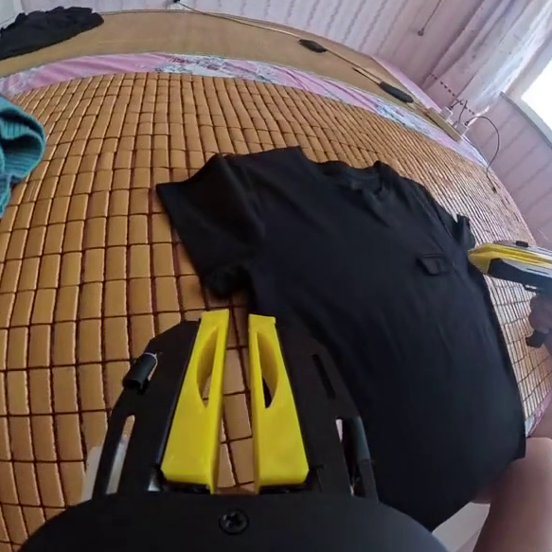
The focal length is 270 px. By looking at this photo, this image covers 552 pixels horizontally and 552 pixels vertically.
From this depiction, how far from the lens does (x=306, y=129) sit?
44.0cm

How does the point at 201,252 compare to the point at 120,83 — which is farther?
the point at 120,83

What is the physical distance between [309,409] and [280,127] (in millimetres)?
451

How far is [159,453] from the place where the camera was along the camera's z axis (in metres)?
0.05

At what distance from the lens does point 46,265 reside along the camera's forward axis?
18.7 cm

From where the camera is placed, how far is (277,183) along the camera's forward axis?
32.3 cm

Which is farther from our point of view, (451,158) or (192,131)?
(451,158)

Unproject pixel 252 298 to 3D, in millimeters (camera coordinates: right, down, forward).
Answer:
(-21, 20, 235)

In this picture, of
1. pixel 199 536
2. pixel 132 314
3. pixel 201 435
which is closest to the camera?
pixel 199 536

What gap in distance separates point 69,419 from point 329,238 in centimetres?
31.0

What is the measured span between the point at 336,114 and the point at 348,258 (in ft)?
1.34

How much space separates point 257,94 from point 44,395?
0.58 m

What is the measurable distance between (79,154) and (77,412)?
297 mm

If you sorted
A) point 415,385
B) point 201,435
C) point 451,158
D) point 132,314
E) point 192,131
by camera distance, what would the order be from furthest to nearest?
1. point 451,158
2. point 192,131
3. point 415,385
4. point 132,314
5. point 201,435

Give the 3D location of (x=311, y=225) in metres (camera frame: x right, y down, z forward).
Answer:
(0.042, -0.059, 0.309)

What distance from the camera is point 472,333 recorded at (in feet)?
1.10

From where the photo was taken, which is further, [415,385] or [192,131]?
[192,131]

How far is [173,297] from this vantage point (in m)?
0.21

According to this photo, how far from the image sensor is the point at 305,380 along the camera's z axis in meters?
0.08

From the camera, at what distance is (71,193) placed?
0.23 metres

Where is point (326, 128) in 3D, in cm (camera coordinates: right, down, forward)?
(10.0, -28.1, 46.8)

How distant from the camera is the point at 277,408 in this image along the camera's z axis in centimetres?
7.3

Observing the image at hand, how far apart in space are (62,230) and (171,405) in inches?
9.53
